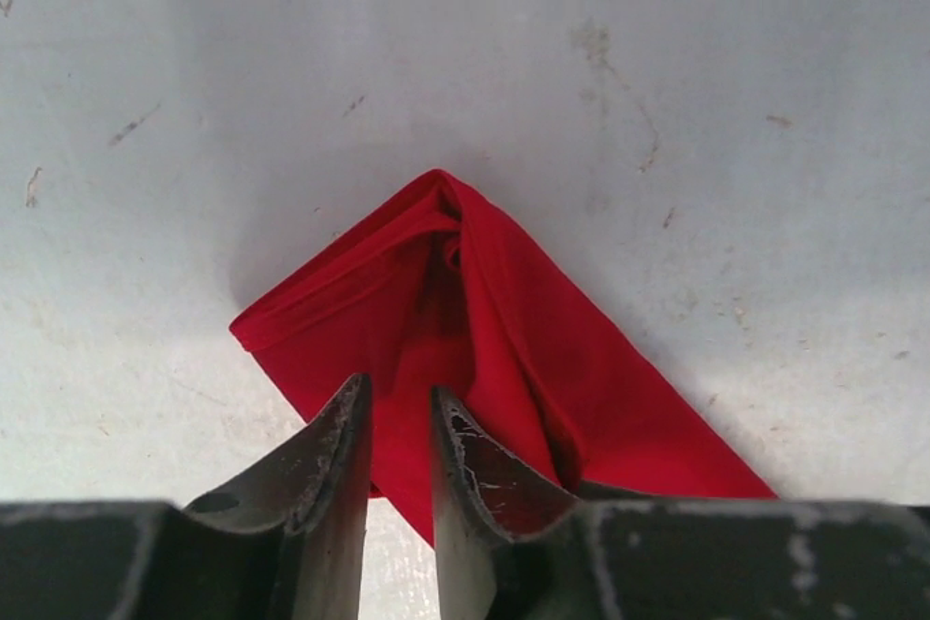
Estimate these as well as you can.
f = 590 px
Input: How far do the fingertips need to slide left or right to match up with the cloth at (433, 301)?
Output: 11 mm right.
Input: Report the depth value at the cloth.
Output: Approx. 170 mm.
